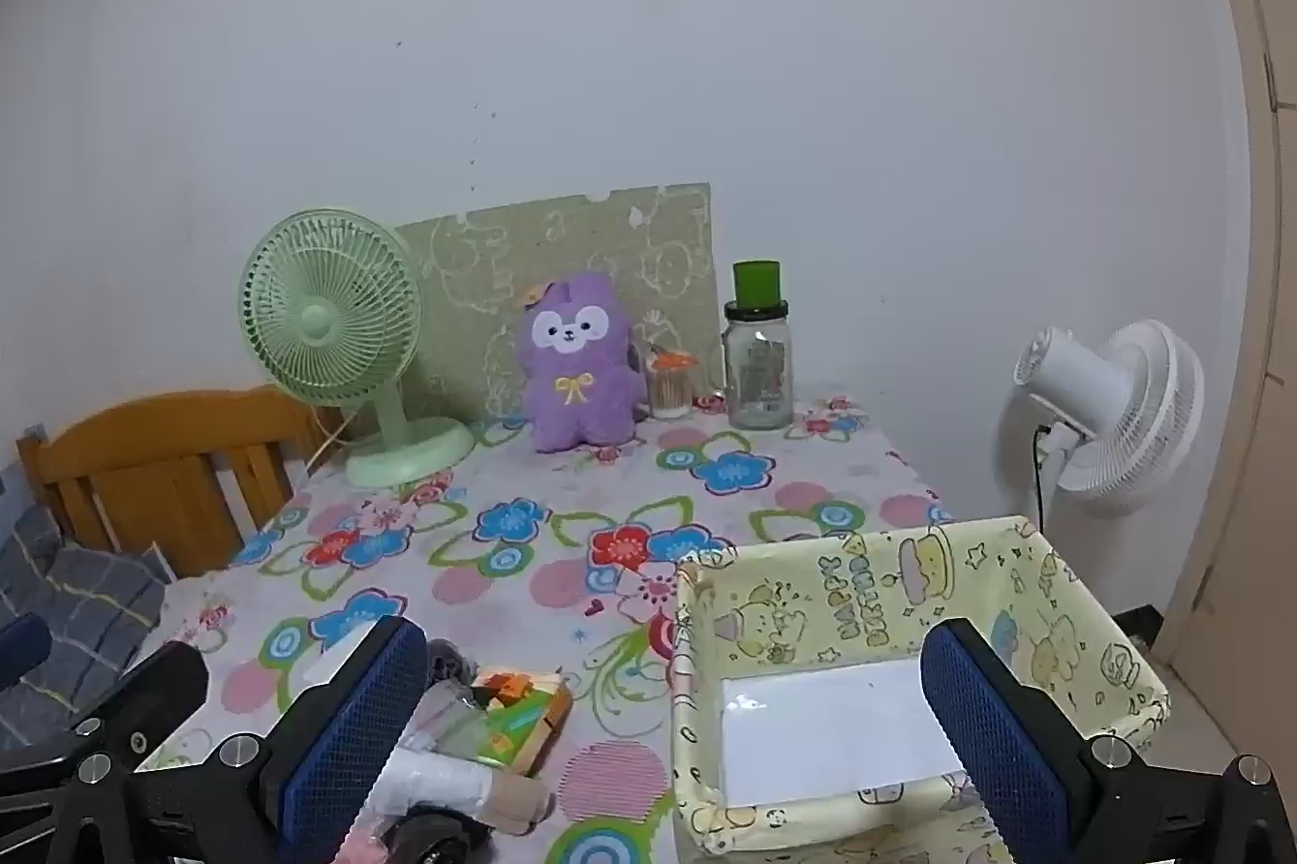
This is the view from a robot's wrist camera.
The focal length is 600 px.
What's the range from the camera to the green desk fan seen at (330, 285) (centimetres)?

~49.9 cm

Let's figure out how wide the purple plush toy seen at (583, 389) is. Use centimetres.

~12.4 cm

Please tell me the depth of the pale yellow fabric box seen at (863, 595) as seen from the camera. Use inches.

~11.7 in

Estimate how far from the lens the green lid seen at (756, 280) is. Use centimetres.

~61.3 cm

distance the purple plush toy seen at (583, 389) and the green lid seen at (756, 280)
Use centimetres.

~22.3 cm

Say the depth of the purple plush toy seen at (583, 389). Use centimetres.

~65.4 cm

